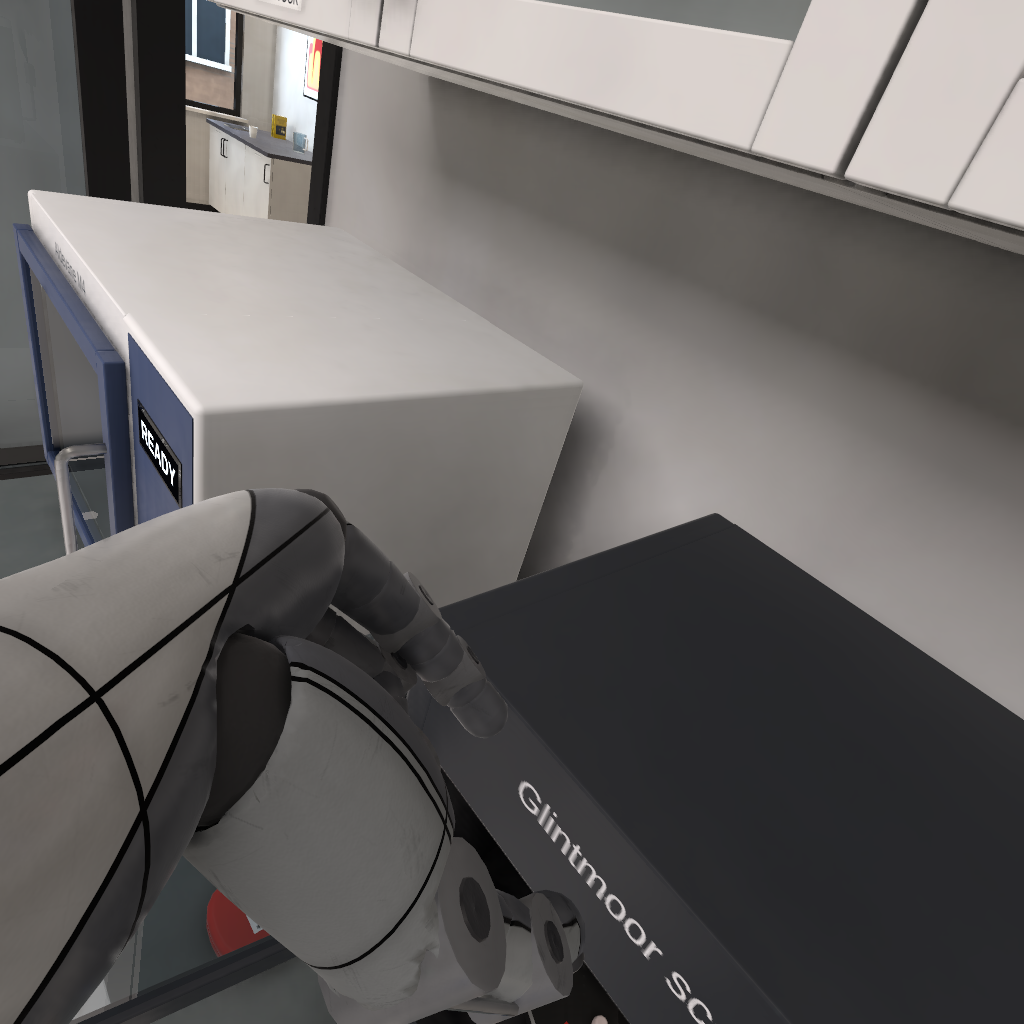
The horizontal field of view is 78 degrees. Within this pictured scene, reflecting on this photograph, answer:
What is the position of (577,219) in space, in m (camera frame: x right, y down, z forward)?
(0.081, -0.360, 0.781)

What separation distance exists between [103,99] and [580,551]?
1.909m

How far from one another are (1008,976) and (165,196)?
2470mm

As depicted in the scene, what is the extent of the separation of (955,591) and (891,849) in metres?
0.342

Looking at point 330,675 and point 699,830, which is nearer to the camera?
point 330,675

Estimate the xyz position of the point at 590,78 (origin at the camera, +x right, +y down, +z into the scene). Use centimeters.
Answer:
(4.5, -24.9, 36.4)

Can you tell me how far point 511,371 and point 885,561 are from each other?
1.320ft

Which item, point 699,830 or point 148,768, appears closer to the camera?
point 148,768

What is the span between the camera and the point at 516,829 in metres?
0.326

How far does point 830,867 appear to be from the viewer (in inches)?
11.11

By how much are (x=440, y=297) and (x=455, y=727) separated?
0.610m

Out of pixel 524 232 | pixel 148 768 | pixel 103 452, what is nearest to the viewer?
pixel 148 768

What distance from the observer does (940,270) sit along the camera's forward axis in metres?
0.521

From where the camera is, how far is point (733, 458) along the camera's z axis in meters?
0.686

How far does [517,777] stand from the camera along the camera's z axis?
0.317 meters

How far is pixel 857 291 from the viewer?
56.9cm

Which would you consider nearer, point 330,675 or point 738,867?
point 330,675

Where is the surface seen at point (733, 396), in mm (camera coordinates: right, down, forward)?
(235, -123, 673)

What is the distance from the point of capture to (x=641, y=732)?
0.319 meters

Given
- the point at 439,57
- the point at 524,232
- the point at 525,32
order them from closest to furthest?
the point at 525,32 → the point at 439,57 → the point at 524,232

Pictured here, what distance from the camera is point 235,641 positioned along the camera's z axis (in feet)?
0.273

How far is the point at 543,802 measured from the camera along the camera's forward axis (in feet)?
1.002

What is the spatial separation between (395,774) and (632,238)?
2.453 feet
